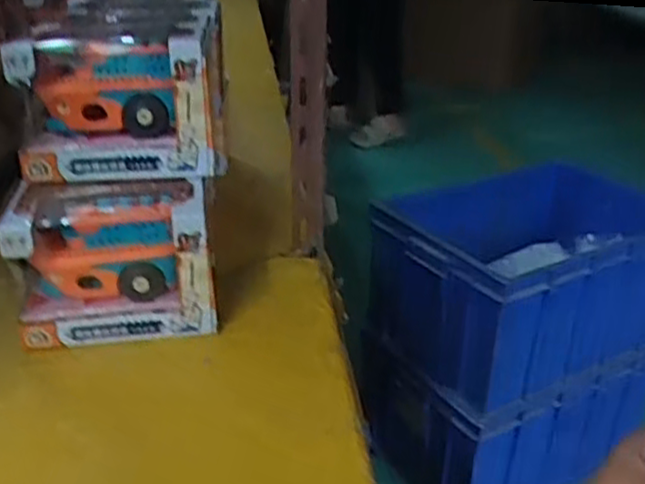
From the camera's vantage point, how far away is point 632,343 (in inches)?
52.84

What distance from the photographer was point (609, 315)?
4.153 feet

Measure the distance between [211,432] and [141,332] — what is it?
130 mm

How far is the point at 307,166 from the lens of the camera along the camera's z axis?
0.780m

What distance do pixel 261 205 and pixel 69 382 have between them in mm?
414

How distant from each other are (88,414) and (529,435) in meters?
0.939

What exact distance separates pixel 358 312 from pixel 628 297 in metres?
0.507

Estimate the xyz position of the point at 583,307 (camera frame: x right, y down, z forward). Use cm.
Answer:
(43.3, 10.8, 120.8)

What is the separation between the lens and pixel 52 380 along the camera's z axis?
0.584 meters

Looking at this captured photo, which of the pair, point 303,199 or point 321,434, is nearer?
point 321,434

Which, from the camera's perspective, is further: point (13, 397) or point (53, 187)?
point (53, 187)

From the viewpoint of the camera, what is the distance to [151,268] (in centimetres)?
62.5

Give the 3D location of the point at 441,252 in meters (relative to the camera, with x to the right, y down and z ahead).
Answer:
(0.200, 0.018, 1.216)

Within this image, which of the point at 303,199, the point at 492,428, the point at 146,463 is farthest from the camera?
the point at 492,428

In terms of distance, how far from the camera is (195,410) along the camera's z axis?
55.8cm

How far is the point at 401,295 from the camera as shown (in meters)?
1.365

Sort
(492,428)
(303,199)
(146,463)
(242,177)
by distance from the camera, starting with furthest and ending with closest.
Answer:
(492,428) → (242,177) → (303,199) → (146,463)

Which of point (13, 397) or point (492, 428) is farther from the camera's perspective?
point (492, 428)

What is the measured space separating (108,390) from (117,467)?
8.5 centimetres

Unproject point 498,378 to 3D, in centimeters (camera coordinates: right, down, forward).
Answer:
(29.3, 22.9, 121.3)

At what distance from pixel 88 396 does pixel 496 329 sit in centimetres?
73.9

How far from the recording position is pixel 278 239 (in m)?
0.804

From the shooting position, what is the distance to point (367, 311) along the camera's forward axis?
4.780 feet
